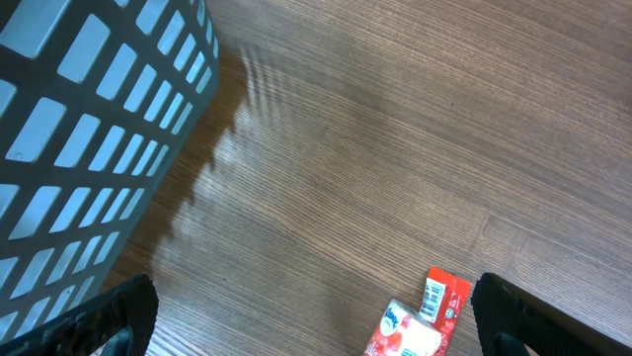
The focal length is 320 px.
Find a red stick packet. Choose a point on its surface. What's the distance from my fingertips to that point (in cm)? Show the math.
Where the fingertips would meet: at (313, 292), depth ≈ 9.5 cm
Red stick packet: at (446, 293), depth ≈ 27.0 cm
Forward = object depth - fingertip depth = 27.0 - 9.5 = 17.5 cm
Right of the fingertips ≈ 11.1 cm
Down from the fingertips ≈ 6.3 cm
Total distance = √(forward² + right² + down²) = √(17.5² + 11.1² + 6.3²) = 21.7 cm
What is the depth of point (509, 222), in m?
0.281
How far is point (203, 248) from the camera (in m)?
0.282
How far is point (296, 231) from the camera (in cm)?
28.2
